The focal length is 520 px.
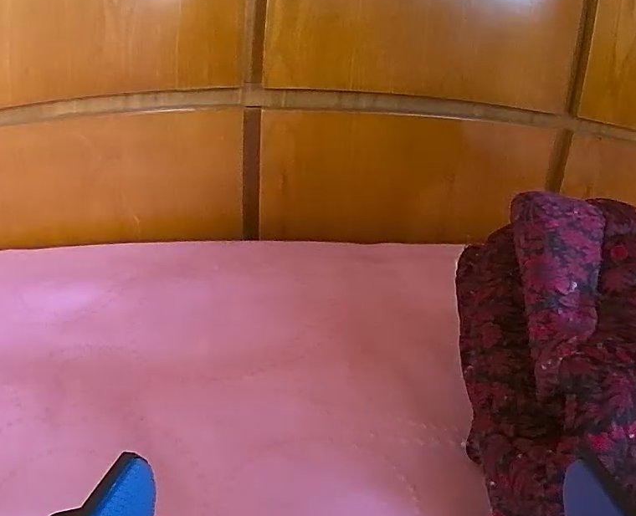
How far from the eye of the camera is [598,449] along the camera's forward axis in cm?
14.7

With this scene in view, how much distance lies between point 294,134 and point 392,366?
0.938 ft

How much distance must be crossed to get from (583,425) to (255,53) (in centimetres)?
45.2

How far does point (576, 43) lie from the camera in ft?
1.674

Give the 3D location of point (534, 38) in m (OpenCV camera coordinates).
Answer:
(0.235, -0.254, 0.506)

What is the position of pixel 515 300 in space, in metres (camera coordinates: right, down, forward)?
(0.106, 0.022, 0.264)

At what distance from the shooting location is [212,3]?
0.458 m

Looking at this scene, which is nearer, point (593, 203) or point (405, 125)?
point (593, 203)

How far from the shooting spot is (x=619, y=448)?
5.71 inches

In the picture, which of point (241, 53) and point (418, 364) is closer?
point (418, 364)

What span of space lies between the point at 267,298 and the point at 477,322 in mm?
211

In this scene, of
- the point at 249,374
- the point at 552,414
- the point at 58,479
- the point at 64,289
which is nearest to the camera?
the point at 552,414

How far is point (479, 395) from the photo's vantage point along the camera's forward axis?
236 millimetres

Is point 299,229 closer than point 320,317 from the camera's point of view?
No

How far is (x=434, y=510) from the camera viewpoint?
23.6 cm

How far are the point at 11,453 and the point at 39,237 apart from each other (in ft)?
1.129

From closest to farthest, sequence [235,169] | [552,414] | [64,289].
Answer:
[552,414], [64,289], [235,169]

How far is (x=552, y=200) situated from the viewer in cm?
27.7

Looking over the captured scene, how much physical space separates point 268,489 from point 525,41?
51.6cm

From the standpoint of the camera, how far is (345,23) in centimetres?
48.4

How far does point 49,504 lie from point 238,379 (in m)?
0.147

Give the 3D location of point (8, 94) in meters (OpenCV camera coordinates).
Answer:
(-0.327, -0.181, 0.457)

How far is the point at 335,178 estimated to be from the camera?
56.1cm
